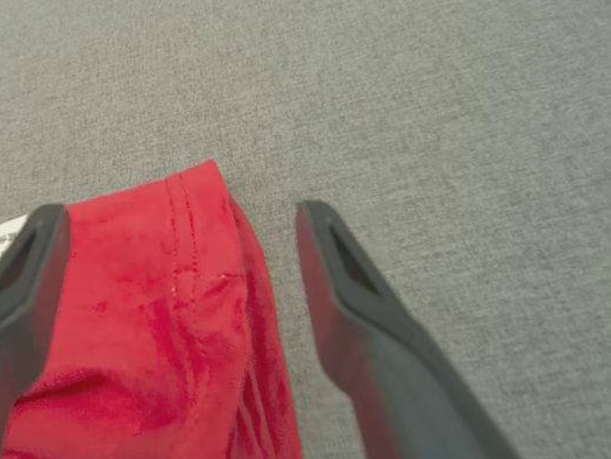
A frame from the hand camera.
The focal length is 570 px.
Does the surface at 233,234 lie farther from the camera than the surface at 510,98?
A) No B) Yes
=> A)
Please determine how far apart the garment at 137,339 and the surface at 510,98 are.
A) 3.8 inches B) 5.7 inches C) 2.6 inches
=> B)
Taking the surface at 509,375 as the reference, how far behind it is the surface at 588,42 in depth?
A) 2.5 inches B) 10.9 inches C) 5.2 inches
=> A)
Depth estimate for the surface at 276,0, please.
A) 16.0 inches B) 6.8 inches C) 10.5 inches
=> C)
Compare the depth of the garment at 137,339 and the surface at 541,49; which is closer to the camera?
A) the surface at 541,49 B) the garment at 137,339
=> B)
How far into the scene is the surface at 329,126, counting from the camera?
A) 4.8 inches B) 8.2 inches C) 2.8 inches
=> B)
